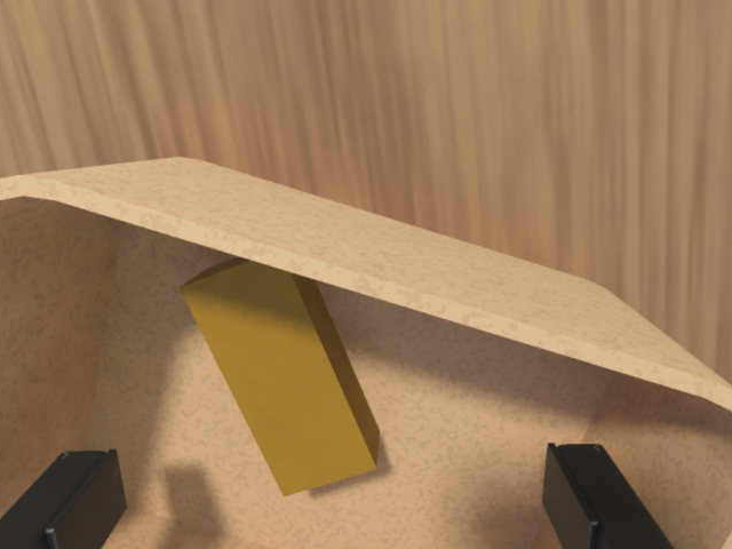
Query: What distance is the surface at (620, 407) from the camera at, in cm? Round it. Answer in JSON.
Result: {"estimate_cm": 13}
Query: depth of the block at (286, 372)
Give it in cm. Round it. Answer in JSON.
Result: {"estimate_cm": 12}
Query: Please tell me the depth of the bin at (440, 395) as seen from the camera. Give it in cm. Round it. Answer in JSON.
Result: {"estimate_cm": 14}
Query: What's the distance from my viewpoint to the surface at (730, 197), in cm? Round it. Answer in JSON.
Result: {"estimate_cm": 12}
